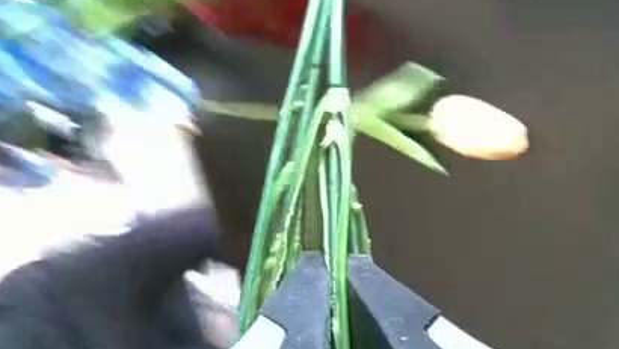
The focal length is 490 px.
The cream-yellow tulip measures 39 mm across.
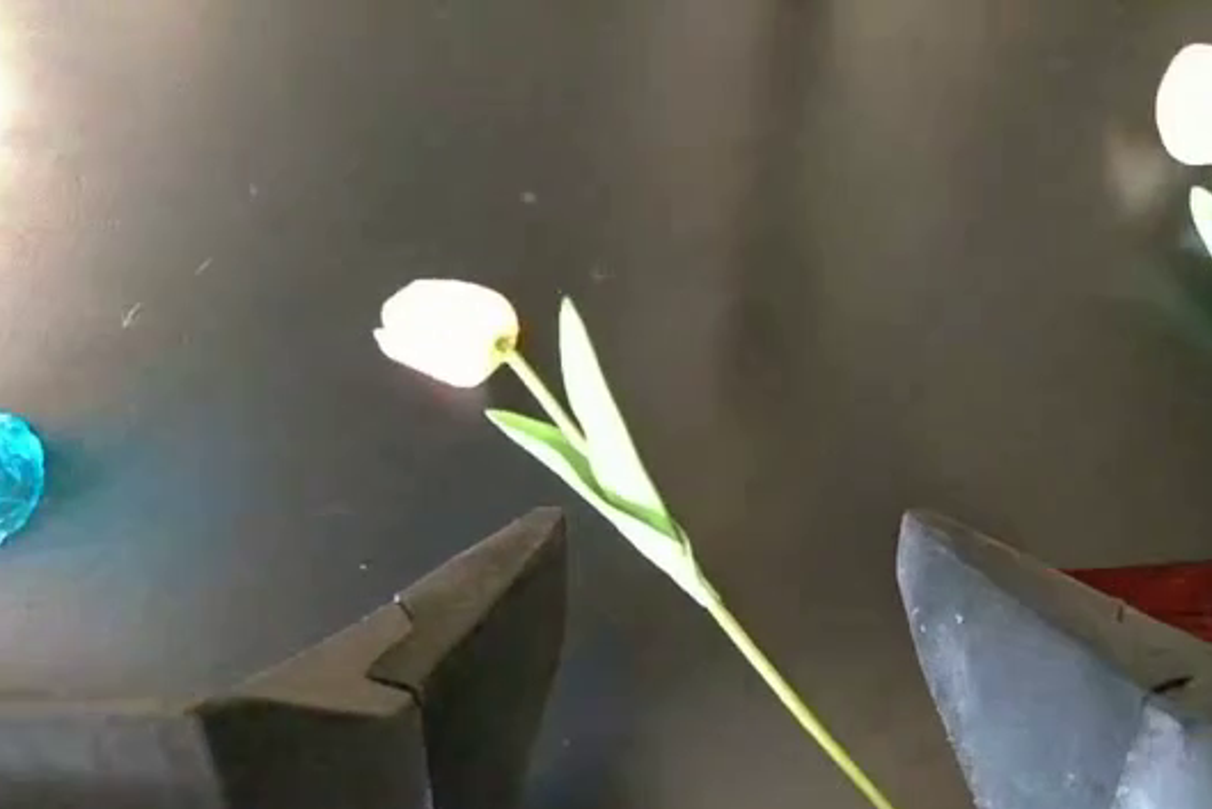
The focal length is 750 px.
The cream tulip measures 49 mm across.
